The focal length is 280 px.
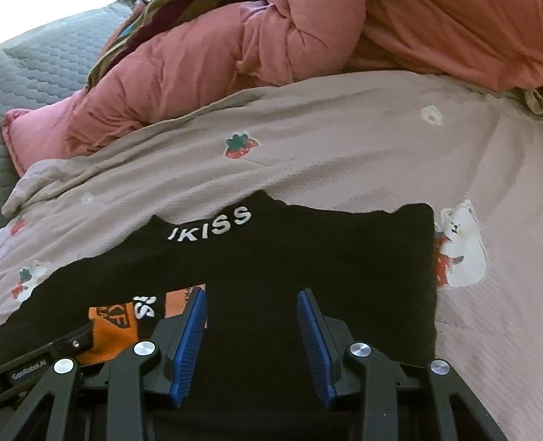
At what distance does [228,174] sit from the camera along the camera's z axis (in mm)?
350

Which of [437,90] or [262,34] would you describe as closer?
[437,90]

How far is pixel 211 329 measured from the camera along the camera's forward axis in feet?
0.666

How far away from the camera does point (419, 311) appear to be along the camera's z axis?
0.560 feet

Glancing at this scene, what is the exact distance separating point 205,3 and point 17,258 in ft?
2.093

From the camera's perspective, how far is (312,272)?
21.9 centimetres

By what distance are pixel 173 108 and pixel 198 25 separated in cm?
17.6

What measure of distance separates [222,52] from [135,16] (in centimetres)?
36.9

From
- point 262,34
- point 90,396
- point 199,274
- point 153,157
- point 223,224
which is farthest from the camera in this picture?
point 153,157

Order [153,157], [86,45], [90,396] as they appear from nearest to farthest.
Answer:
[90,396] < [153,157] < [86,45]

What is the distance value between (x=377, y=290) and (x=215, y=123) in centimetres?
37.7

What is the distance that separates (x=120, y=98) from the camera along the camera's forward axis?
0.436m

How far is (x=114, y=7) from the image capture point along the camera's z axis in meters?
1.087

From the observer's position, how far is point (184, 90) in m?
0.444

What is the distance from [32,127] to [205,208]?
72.6 centimetres

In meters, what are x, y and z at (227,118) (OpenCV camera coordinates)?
(-0.072, -0.171, 0.441)

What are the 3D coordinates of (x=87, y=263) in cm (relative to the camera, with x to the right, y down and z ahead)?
(-23.7, 5.5, 30.0)

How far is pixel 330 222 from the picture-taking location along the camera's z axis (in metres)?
0.253

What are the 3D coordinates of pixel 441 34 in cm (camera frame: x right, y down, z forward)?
(28.2, -30.1, 30.9)

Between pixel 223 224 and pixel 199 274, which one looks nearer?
pixel 199 274

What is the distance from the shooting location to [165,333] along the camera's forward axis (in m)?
0.088

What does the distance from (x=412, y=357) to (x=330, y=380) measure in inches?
4.67

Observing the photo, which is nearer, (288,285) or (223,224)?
(288,285)
